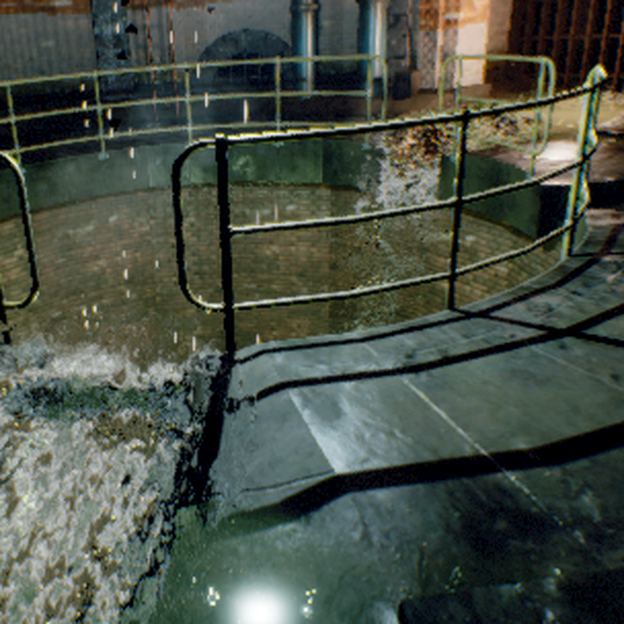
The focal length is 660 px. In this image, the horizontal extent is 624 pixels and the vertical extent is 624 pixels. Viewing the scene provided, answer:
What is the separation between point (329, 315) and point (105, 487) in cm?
879

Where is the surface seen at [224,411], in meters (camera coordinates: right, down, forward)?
(-0.47, 0.50, 3.37)

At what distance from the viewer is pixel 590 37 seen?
13664 mm

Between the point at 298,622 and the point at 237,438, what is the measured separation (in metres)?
1.05

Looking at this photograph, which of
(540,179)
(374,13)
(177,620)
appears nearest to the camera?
(177,620)

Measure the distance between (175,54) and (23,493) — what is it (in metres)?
11.8

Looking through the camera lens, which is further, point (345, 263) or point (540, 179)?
point (345, 263)

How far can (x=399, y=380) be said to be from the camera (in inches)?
142

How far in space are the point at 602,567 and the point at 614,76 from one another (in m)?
13.1

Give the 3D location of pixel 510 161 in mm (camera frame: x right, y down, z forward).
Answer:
(2268, -1849, 8477)

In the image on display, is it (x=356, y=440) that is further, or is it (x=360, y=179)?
(x=360, y=179)

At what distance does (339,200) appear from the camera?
10.9 metres

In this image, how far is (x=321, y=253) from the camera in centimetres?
1141

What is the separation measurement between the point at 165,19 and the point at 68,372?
7.32m

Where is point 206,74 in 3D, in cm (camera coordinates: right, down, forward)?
(-223, -491, 1311)

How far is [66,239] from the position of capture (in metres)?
10.3

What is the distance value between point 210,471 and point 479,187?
268 inches

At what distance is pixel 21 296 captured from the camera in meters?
9.86

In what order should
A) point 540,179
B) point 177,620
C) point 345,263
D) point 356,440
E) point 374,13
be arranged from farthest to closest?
point 374,13 → point 345,263 → point 540,179 → point 356,440 → point 177,620

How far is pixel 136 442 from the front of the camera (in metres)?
3.81

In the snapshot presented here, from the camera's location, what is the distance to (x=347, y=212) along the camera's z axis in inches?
430

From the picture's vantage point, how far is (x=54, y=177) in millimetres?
9489

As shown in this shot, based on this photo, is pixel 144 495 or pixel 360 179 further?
pixel 360 179
